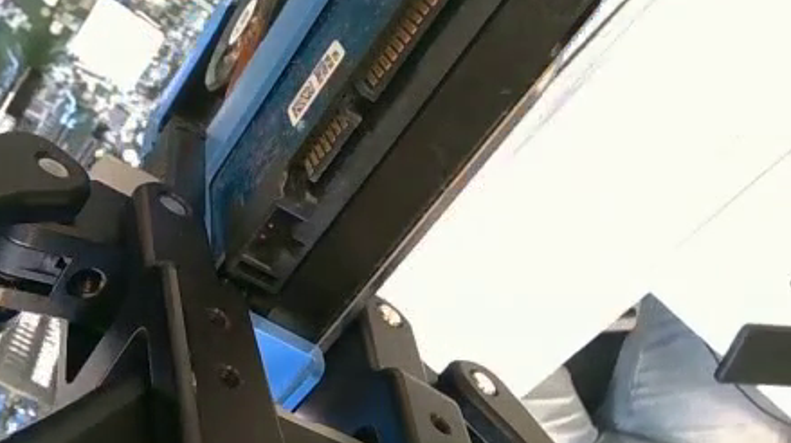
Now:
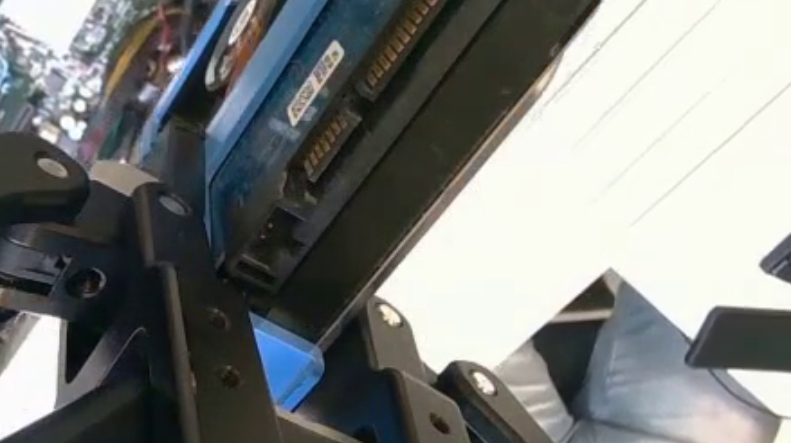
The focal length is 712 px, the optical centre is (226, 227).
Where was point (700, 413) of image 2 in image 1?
[725, 426]
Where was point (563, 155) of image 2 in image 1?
[608, 184]
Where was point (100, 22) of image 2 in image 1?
[164, 59]
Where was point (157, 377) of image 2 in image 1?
on the gripper
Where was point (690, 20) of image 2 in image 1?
[738, 56]
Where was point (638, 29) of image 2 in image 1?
[687, 64]
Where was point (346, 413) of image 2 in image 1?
on the gripper
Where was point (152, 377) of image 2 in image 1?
on the gripper
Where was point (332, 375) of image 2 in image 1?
on the gripper
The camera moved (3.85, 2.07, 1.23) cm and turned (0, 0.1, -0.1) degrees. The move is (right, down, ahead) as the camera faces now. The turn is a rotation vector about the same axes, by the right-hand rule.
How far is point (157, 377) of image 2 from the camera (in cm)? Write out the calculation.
Match in image 1: it moves with the camera, so can't triangulate
Depth by eye ≈ 8.1 cm
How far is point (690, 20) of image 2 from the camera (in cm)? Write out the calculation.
Match in image 1: (738, 56)
Lens distortion: small
Corrected for the turn = (738, 56) rotated by (0, -0.1, 0.1) degrees = (736, 57)
Parallax in x = 736 − 690 = 46 px
Pixels from centre = 736 − 226 = 510 px
Depth = (focal length × move right − pixels from centre × move ahead) / parallax = (712 × 3.85 − 510 × 1.23) / 46 = (2741.2 − 627.3) / 46 = 2113.9 / 46 = 46.0 cm
